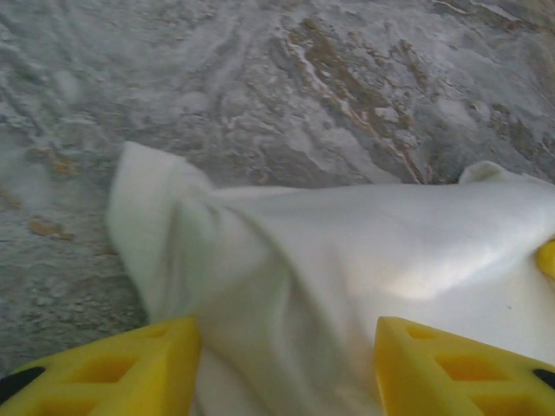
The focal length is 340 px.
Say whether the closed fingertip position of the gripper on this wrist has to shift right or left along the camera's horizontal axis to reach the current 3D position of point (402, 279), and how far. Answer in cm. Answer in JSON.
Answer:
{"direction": "right", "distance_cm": 4.1}

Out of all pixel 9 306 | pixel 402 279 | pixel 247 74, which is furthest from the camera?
pixel 247 74

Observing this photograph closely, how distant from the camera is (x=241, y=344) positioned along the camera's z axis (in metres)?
0.10

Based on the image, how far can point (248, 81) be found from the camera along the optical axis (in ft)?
0.45

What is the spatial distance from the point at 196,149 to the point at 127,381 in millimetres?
82

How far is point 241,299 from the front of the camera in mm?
104

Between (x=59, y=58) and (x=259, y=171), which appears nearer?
(x=59, y=58)

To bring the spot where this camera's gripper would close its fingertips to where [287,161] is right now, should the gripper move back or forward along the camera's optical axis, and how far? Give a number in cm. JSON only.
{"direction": "forward", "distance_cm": 5.0}

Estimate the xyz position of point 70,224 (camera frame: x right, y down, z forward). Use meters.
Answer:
(-0.063, 0.005, 0.101)

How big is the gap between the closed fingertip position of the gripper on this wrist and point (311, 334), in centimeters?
1.2

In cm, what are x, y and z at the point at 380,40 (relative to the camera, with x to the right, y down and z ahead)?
(5.3, -9.1, 18.2)

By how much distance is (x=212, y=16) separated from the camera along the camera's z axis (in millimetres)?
134

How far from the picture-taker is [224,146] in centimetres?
12.9

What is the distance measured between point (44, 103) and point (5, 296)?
0.187 ft

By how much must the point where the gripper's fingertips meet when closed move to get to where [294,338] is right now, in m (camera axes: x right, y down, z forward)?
(0.003, 0.004, 0.010)

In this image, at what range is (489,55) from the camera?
23.9 cm

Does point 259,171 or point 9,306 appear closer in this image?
point 9,306

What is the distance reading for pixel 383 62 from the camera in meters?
0.18

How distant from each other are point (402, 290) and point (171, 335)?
7.8cm

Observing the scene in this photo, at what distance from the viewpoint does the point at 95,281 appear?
102mm

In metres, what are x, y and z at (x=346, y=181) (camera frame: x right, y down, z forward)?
(0.030, -0.012, 0.157)

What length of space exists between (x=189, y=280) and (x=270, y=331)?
2.9 centimetres

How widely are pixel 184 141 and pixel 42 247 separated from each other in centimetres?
5.5

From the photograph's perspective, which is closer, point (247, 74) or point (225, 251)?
point (225, 251)

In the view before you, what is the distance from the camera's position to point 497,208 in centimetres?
15.2

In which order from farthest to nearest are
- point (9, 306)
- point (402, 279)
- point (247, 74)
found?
1. point (247, 74)
2. point (402, 279)
3. point (9, 306)

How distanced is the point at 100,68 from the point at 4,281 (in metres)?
0.07
